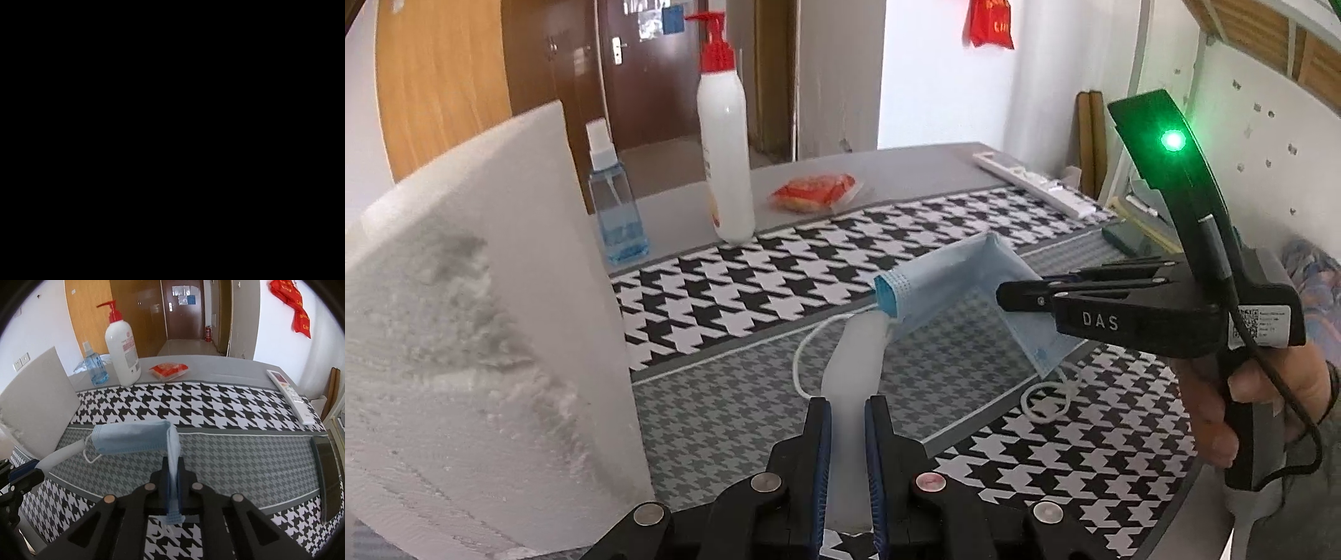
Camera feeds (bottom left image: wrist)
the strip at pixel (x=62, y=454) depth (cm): 10.9
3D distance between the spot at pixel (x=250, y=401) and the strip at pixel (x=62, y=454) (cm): 29.8
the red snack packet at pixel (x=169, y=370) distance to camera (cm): 25.6
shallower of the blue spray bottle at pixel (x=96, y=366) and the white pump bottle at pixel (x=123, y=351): white pump bottle
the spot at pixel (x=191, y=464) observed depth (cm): 15.2
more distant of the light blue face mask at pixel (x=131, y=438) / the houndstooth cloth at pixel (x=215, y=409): houndstooth cloth
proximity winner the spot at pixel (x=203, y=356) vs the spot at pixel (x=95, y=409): spot at pixel (x=95, y=409)
